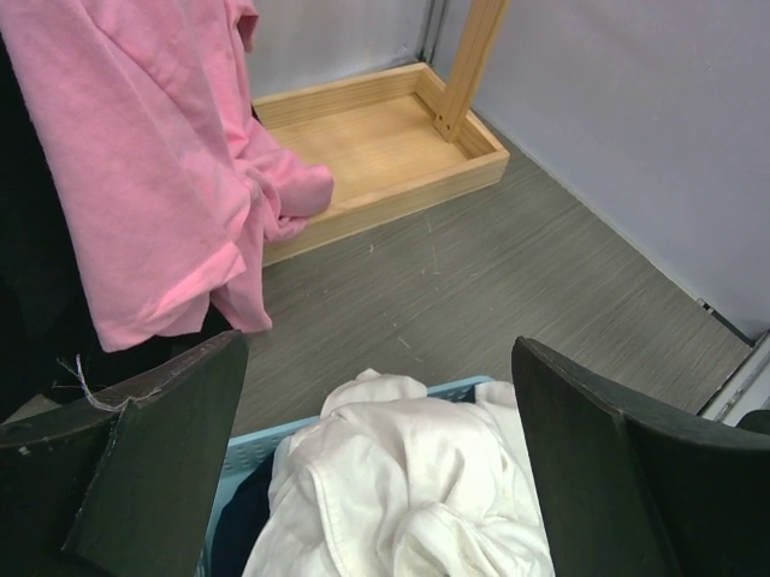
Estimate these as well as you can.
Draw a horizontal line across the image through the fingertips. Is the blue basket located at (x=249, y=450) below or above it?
below
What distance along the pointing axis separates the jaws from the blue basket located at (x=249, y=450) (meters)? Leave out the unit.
0.066
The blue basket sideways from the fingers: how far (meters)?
left 0.112
